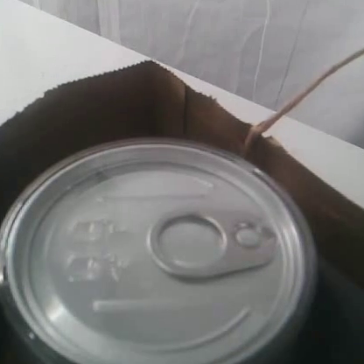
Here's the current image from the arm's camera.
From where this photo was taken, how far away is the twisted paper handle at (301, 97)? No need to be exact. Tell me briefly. The z-distance from the camera to the twisted paper handle at (301, 97) is 65 cm.
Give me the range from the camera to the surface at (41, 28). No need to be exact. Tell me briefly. From the viewpoint of this photo, the surface at (41, 28) is 76 cm away.
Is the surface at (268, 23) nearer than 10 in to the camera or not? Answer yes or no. no
